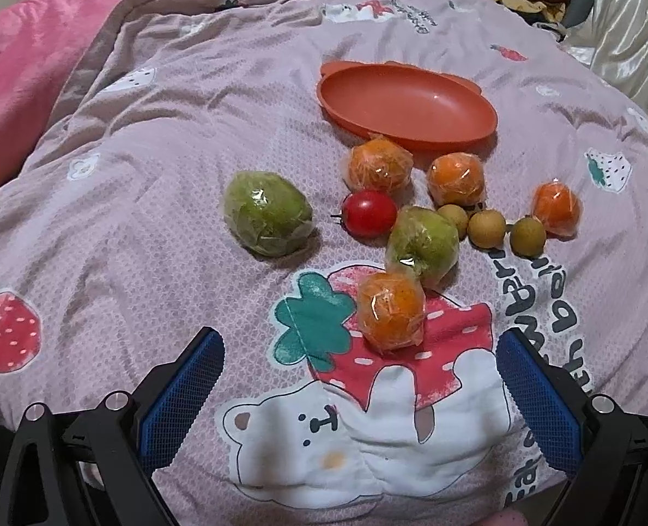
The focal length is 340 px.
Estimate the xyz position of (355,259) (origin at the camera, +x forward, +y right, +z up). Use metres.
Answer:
(0.196, 0.018, 0.002)

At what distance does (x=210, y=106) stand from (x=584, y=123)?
0.42m

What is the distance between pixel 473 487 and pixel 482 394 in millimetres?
56

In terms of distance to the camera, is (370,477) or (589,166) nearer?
(370,477)

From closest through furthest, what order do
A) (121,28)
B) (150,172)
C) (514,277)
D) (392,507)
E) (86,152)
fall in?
(392,507) < (514,277) < (150,172) < (86,152) < (121,28)

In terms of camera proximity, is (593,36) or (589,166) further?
(593,36)

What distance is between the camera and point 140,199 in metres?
0.20

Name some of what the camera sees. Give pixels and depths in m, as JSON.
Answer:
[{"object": "mauve quilt", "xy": [151, 122], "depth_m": 0.261}, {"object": "wrapped green fruit", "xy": [268, 213], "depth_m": 0.170}, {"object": "small tomato", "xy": [369, 213], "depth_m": 0.193}, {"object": "orange plate", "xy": [407, 109], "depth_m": 0.274}]

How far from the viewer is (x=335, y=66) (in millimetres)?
280

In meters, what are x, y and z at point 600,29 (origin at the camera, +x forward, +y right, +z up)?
(0.822, 1.213, 1.036)

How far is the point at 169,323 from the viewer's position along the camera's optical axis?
0.16 m

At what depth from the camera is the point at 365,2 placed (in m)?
0.48

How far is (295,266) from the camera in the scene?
7.50 inches

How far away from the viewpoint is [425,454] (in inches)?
5.59

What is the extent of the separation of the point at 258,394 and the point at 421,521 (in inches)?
4.63

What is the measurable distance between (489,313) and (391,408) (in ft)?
0.24

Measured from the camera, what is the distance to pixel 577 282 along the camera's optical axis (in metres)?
0.18

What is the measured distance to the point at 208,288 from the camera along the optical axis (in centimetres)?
17.4
